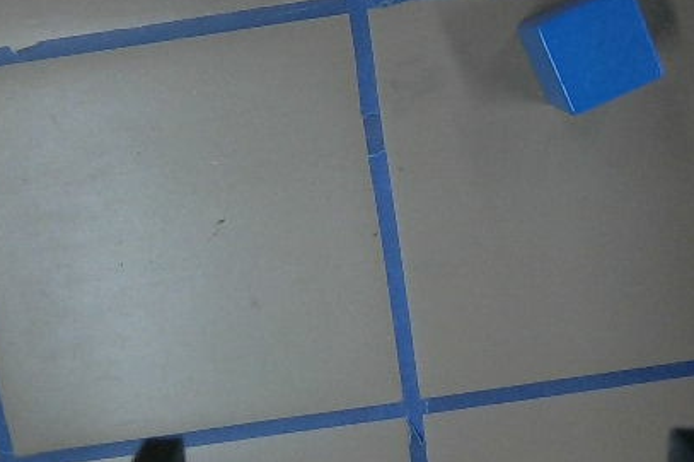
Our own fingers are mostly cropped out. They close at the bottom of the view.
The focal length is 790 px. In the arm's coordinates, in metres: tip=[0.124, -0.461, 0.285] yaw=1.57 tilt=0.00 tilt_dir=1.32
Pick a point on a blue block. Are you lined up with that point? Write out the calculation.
Blue block: pixel (592, 50)
Where the gripper would land: (383, 209)
Error right in the picture ≈ 0.102 m
Error up in the picture ≈ 0.085 m
Picture right, in the arm's axes = (cos(yaw), sin(yaw)) = (cos(1.57), sin(1.57)) = (0.001, 1.000)
Picture up, in the arm's axes = (-sin(yaw), cos(yaw)) = (-1.000, 0.001)
Move = error right · picture right + error up · picture up = 0.102 · (0.001, 1.000) + 0.085 · (-1.000, 0.001) = (-0.085, 0.102) m
New position = tip + move = (0.124, -0.461) + (-0.085, 0.102) = (0.039, -0.359) m
Length of the move = √((-0.085)² + 0.102²) = 0.133 m
Lined up (within 0.02 m)? 0.133 ≥ 0.02, so no
